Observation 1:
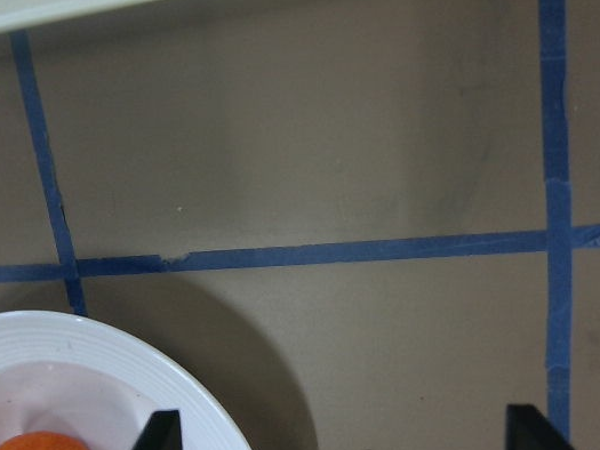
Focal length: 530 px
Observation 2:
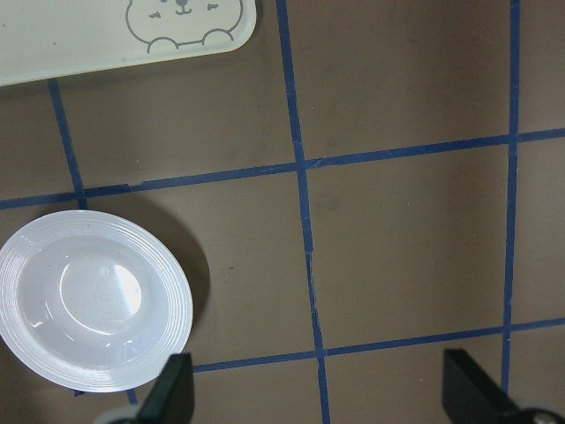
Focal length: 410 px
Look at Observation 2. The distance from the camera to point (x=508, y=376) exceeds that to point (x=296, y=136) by 3.6 in.
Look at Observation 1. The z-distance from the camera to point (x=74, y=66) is 10.2 in.
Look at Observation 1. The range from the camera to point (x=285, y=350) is 10.7 in.
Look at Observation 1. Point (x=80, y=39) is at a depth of 10.0 in.
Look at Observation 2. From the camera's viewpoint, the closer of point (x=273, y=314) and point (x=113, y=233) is point (x=113, y=233).
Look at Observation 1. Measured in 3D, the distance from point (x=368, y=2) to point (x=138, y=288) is 7.1 in.
